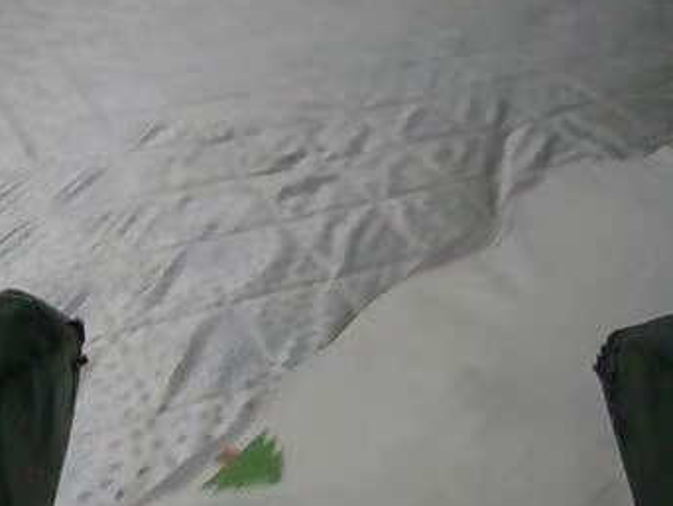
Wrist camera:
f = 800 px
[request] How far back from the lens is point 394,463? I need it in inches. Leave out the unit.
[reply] 13.2
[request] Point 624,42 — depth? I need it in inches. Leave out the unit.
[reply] 43.6
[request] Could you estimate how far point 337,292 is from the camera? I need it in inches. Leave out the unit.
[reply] 26.3
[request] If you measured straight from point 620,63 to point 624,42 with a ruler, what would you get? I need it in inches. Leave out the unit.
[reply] 2.9
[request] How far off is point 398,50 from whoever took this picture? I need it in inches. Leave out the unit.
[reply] 42.7
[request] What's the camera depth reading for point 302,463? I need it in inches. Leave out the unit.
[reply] 13.8
